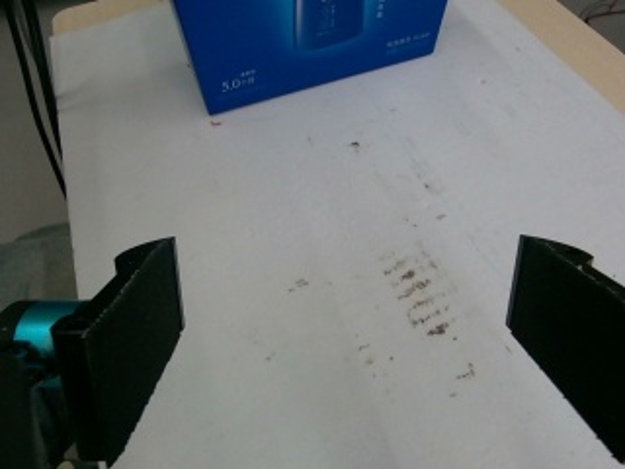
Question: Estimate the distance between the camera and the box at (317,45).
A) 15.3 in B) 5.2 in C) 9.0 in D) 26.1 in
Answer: A)

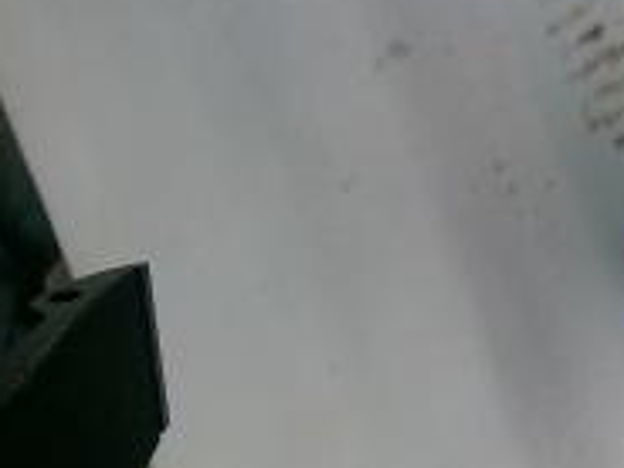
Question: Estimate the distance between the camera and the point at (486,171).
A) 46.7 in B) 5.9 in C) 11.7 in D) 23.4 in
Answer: C)

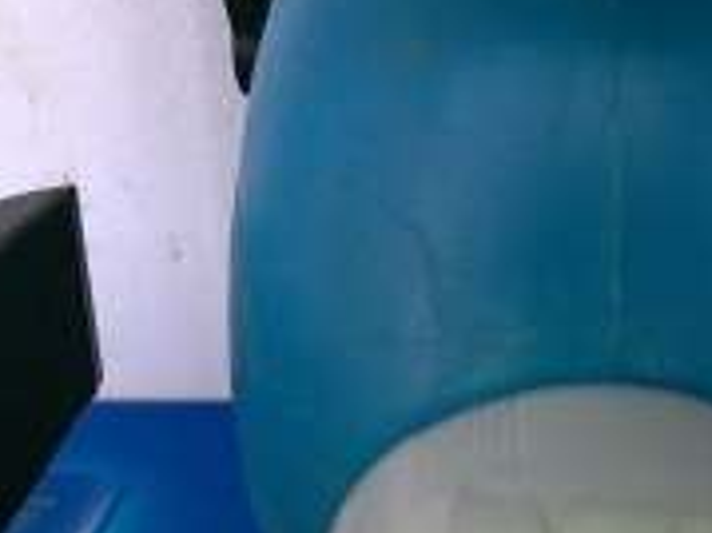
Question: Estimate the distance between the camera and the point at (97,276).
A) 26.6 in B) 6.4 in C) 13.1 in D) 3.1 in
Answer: C)

